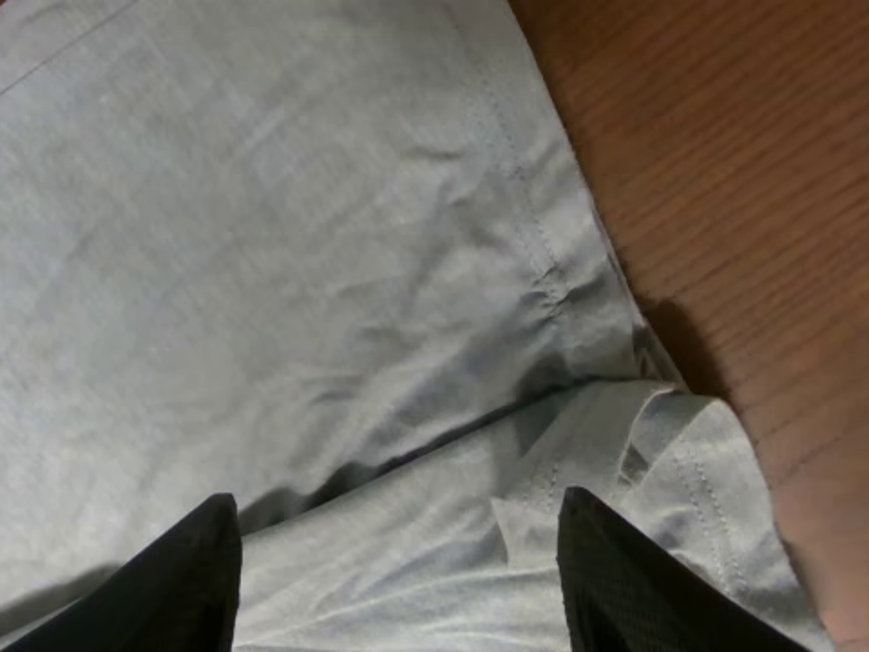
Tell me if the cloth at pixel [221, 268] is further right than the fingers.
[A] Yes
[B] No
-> B
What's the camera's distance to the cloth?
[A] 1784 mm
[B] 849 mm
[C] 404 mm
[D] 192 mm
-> D
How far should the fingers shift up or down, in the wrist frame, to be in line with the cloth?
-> up: 8 mm
